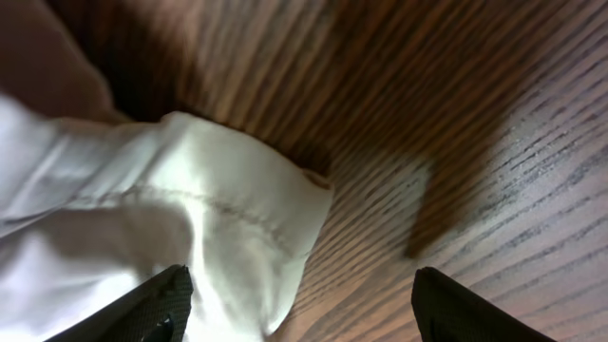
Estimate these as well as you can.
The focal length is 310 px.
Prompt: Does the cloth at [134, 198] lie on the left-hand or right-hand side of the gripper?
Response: left

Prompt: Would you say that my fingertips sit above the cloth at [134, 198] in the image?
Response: no

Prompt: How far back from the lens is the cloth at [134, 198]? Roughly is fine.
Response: 9 centimetres

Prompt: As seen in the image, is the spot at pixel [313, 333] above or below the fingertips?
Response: below

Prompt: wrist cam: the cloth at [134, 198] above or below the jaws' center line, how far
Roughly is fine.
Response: up by 3 centimetres

